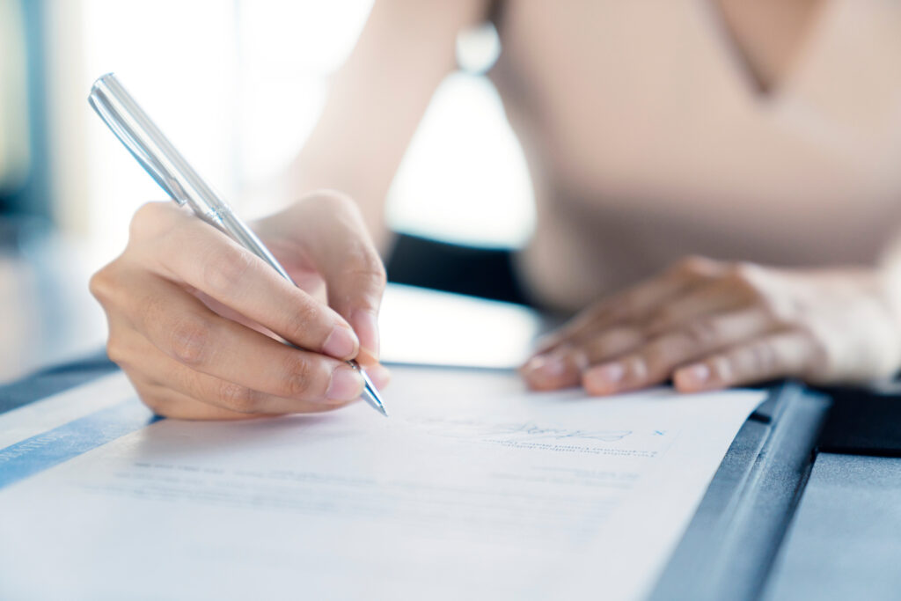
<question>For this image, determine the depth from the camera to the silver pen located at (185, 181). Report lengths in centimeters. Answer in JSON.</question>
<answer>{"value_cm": 35.1}</answer>
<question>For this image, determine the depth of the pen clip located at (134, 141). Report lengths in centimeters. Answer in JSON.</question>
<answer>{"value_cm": 34.7}</answer>
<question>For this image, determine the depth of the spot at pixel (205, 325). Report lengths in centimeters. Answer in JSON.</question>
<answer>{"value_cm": 34.8}</answer>
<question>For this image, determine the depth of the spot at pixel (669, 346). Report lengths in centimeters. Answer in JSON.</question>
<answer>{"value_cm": 42.3}</answer>
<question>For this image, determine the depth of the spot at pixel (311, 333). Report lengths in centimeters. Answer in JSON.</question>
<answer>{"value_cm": 34.4}</answer>
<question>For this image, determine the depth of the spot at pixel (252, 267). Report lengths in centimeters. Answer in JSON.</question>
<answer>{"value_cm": 34.3}</answer>
